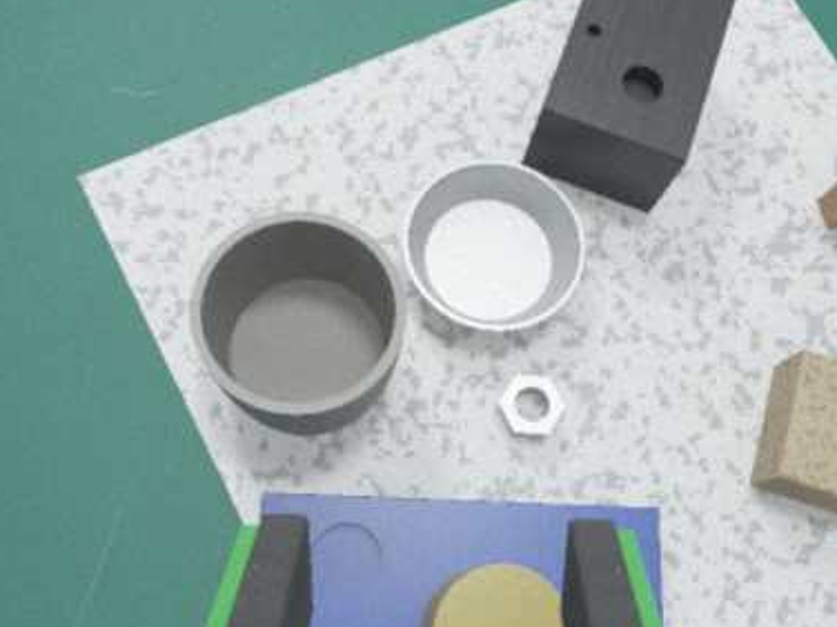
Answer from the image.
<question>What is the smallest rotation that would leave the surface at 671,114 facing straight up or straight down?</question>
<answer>around 0°</answer>
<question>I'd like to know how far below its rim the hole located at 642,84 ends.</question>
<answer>around 0.3 inches</answer>
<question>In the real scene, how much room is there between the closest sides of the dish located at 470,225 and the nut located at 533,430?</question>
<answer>around 0.6 inches</answer>
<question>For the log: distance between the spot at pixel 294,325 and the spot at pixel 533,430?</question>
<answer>around 3.5 inches</answer>
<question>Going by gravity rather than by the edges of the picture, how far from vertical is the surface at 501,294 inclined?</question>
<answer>around 90°</answer>
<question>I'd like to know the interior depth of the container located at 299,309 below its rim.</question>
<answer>around 1.8 inches</answer>
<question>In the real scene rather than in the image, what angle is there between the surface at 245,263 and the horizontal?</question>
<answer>around 88°</answer>
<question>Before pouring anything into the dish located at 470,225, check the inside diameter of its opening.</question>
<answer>around 2.4 inches</answer>
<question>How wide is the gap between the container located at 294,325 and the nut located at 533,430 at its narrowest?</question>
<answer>around 1.5 inches</answer>
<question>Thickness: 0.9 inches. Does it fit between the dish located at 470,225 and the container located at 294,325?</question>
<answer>no</answer>
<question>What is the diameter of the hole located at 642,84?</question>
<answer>around 0.6 inches</answer>
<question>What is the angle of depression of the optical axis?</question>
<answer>around 72°</answer>
